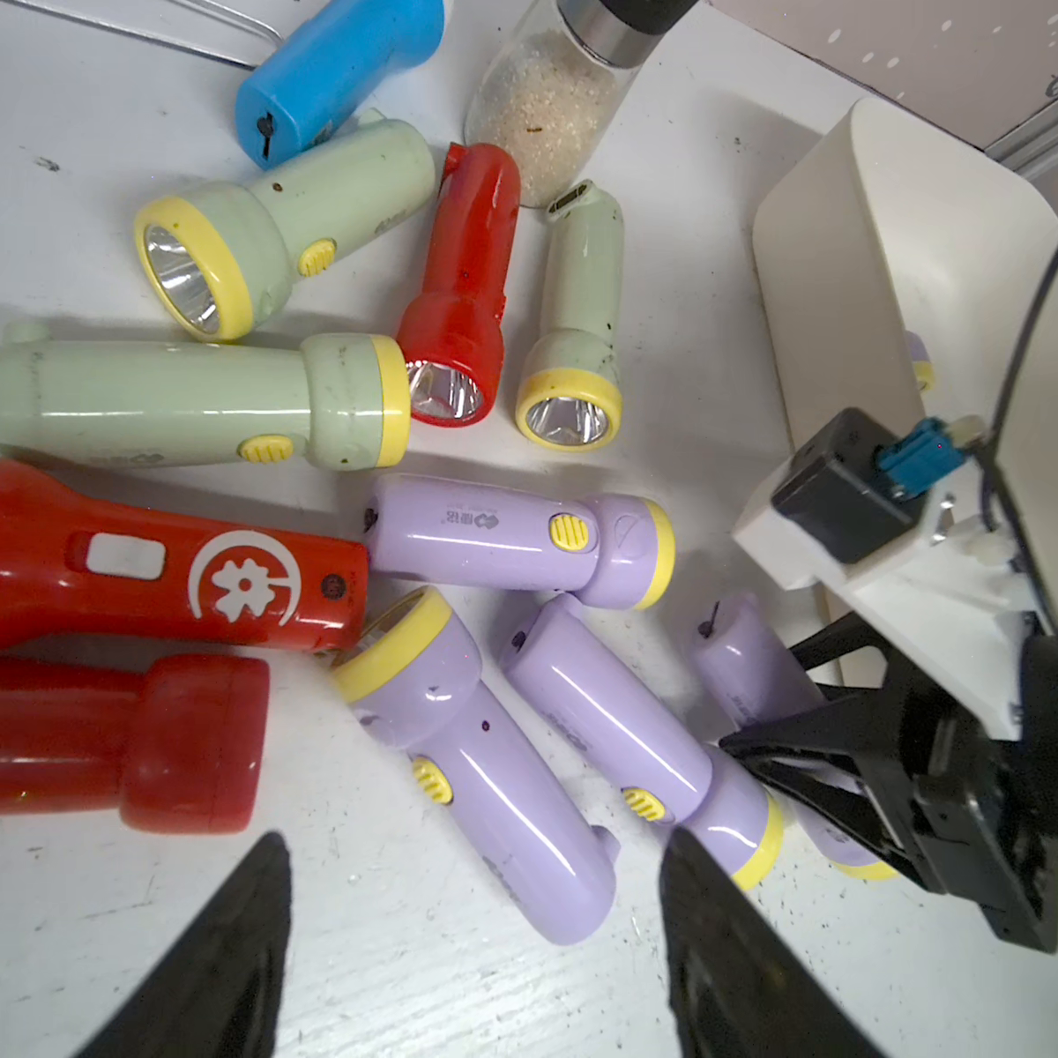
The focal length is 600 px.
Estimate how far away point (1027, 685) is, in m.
0.177
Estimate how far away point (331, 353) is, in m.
0.196
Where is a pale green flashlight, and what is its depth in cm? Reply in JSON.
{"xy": [79, 402], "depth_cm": 16.8}
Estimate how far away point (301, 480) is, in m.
0.225
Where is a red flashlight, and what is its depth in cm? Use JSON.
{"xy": [450, 324], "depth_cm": 22.1}
